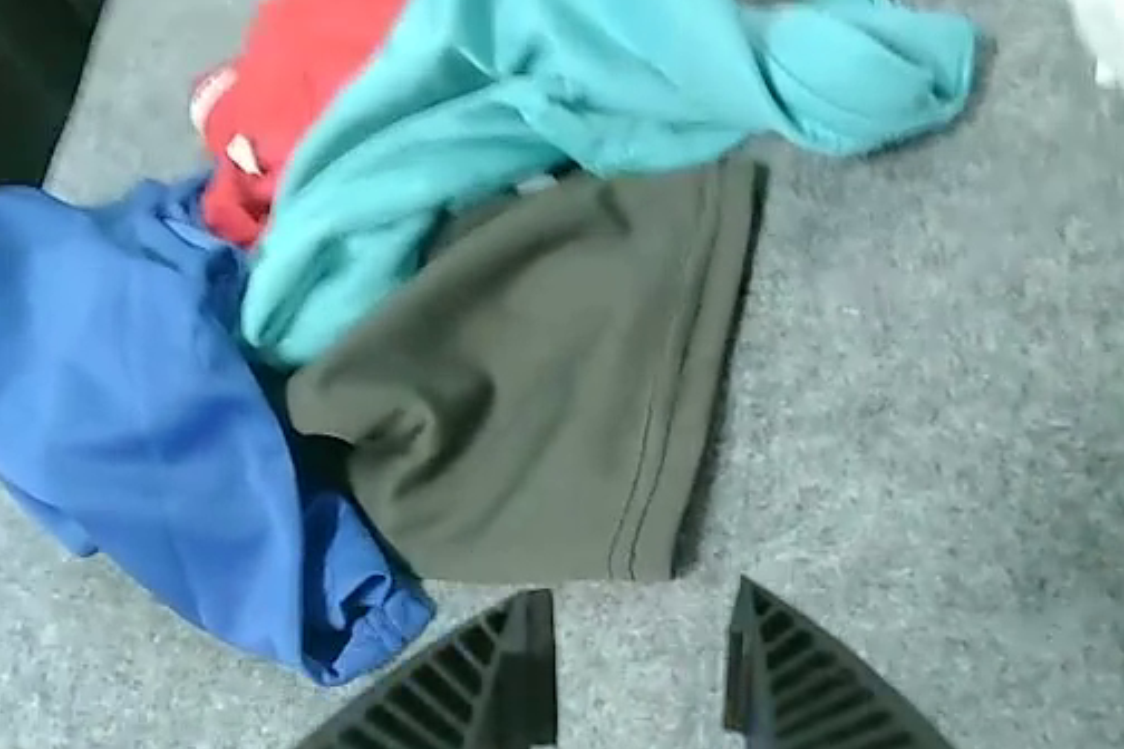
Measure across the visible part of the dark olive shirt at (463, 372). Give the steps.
Real span ≈ 14.0 cm
Endpoints: (299, 372), (725, 372)
Span in pixels = 725 − 299 = 426 px
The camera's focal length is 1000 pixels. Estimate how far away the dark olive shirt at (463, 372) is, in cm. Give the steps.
Depth = focal length × real span / span in pixels = 1000 × 14.0 / 426 = 32.9 cm
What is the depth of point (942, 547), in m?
0.275
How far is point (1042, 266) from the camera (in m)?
0.289
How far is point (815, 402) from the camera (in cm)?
30.3
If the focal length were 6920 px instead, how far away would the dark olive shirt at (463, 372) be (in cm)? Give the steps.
Depth = focal length × real span / span in pixels = 6920 × 14.0 / 426 = 227.4 cm
